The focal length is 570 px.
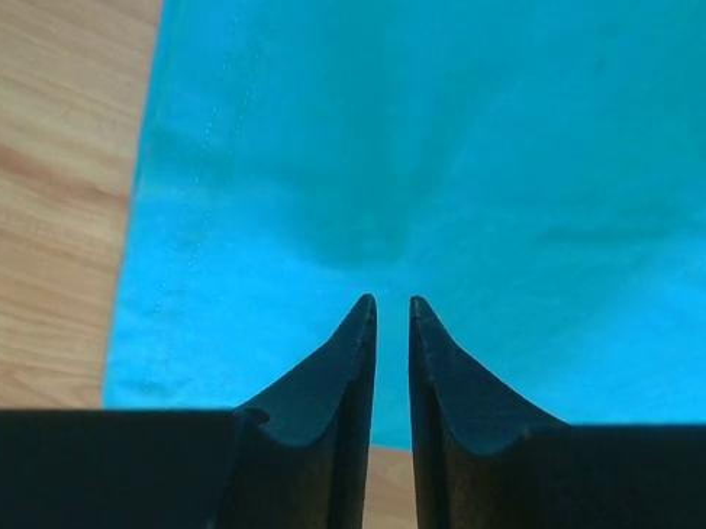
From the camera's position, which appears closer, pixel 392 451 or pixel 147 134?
pixel 147 134

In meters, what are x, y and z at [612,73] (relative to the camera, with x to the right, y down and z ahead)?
(0.063, -0.046, 0.130)

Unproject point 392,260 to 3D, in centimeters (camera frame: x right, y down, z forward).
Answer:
(1.2, -0.1, 16.6)

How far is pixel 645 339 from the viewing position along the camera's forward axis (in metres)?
0.18

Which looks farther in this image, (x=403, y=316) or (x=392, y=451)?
(x=392, y=451)

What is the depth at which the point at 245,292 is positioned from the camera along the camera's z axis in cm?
17.4

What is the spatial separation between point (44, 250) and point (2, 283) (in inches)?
0.78

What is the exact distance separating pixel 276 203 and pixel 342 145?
0.99 inches

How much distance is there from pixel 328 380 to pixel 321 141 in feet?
0.23

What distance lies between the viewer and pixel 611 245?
0.528 ft

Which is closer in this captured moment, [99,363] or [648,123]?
[648,123]

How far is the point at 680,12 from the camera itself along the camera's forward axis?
12.0 centimetres

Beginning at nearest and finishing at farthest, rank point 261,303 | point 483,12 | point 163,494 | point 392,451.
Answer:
1. point 163,494
2. point 483,12
3. point 261,303
4. point 392,451

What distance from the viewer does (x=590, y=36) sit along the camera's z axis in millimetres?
124

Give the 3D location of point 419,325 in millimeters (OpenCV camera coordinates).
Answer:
(14, 13, 122)

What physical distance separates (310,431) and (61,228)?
0.398 feet

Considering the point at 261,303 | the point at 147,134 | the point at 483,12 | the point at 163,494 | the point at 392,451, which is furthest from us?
the point at 392,451

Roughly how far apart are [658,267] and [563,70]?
0.242ft

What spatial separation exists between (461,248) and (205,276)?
2.98 inches

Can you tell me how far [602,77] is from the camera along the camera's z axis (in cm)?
13.0

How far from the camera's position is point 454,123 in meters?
0.14

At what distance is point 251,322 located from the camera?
18.2cm

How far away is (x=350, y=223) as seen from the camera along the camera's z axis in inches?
6.21
